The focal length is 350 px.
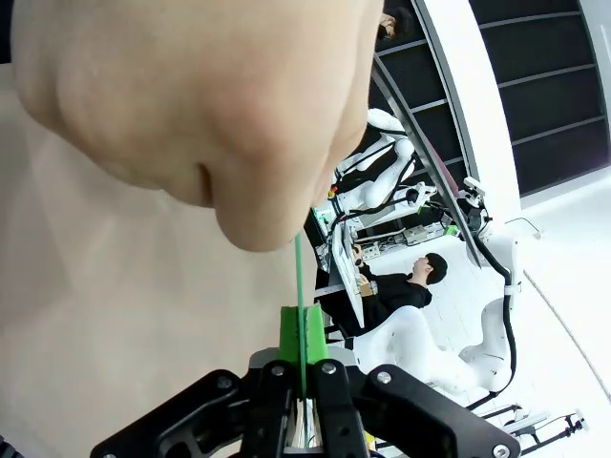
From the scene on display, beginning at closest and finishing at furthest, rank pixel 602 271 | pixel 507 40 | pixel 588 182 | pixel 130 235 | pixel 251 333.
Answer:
pixel 130 235 < pixel 251 333 < pixel 602 271 < pixel 507 40 < pixel 588 182

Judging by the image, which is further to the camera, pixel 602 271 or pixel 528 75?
pixel 528 75

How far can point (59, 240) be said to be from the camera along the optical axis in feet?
0.70

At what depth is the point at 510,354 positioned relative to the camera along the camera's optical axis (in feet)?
2.98

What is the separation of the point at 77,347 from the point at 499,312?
105.3cm

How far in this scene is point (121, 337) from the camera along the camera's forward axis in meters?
0.25

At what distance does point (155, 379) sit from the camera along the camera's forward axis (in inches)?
10.41

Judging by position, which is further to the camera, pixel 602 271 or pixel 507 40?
pixel 507 40

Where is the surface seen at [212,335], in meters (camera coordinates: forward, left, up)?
(0.378, 0.107, -0.117)

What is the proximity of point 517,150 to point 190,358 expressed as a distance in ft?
13.57

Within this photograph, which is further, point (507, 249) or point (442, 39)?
point (442, 39)

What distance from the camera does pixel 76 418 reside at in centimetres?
17.3

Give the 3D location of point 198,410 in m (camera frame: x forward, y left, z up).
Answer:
(0.090, 0.032, -0.052)

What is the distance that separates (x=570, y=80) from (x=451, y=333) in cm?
317.9

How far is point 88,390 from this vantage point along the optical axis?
0.635 feet

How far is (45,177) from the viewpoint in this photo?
0.21m

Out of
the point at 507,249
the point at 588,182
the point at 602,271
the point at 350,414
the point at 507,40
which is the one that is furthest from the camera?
the point at 588,182

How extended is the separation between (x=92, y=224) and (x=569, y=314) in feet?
11.42

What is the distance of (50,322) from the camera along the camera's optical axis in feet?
0.61

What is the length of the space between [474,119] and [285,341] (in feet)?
12.74

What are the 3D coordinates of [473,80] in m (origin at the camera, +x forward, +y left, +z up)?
(3.084, -1.756, 1.608)

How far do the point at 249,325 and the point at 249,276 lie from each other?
0.09 metres

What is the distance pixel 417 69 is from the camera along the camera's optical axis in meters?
3.18
